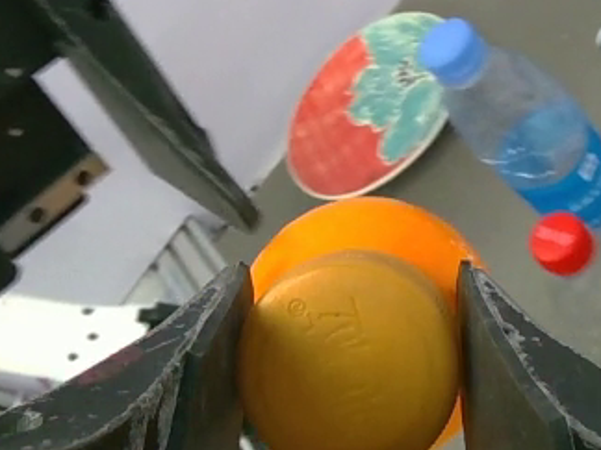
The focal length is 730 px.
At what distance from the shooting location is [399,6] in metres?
0.80

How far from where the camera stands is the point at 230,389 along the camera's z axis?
0.12 m

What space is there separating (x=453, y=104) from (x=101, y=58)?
234 mm

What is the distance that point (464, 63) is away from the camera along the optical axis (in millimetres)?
370

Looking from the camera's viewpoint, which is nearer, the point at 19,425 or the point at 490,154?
the point at 19,425

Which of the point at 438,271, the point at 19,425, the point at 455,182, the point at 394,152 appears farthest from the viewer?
the point at 394,152

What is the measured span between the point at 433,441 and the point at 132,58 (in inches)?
5.87

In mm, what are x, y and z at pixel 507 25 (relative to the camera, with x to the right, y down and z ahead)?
(197, -191, 668)

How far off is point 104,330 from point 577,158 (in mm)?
359

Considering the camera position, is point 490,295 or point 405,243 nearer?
point 490,295

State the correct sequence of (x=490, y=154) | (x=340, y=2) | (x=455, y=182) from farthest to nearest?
(x=340, y=2) → (x=455, y=182) → (x=490, y=154)

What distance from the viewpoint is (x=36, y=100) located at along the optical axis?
255 mm

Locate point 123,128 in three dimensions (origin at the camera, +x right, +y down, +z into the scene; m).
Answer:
(-0.058, -0.032, 0.247)

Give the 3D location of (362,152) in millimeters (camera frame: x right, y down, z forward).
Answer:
(62, -72, 714)

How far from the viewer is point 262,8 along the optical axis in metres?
0.81

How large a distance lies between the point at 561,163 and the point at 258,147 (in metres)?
0.52

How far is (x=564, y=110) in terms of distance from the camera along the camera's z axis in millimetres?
408

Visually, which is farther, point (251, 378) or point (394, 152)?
point (394, 152)

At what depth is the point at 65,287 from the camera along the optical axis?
870 mm

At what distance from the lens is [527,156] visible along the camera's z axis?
1.357 feet

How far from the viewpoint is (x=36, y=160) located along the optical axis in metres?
0.26

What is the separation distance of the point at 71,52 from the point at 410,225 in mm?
132

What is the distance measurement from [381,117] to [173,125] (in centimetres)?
52.4
